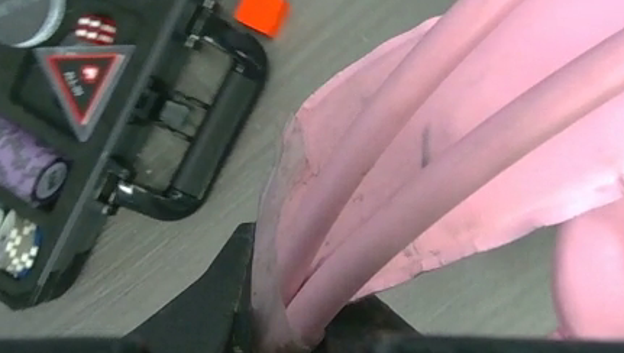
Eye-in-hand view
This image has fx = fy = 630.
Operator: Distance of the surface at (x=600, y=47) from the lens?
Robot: 8.4 cm
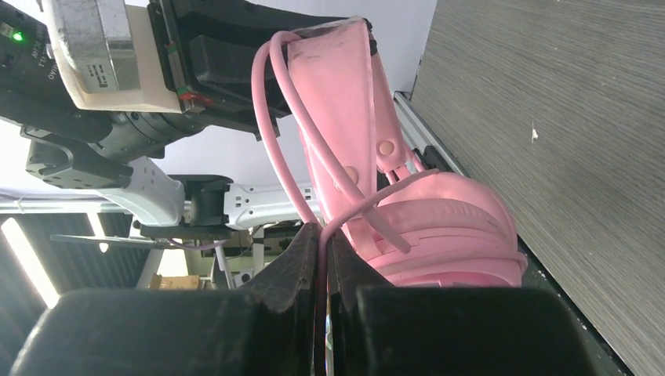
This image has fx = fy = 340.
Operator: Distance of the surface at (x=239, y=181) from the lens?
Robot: 79.0 cm
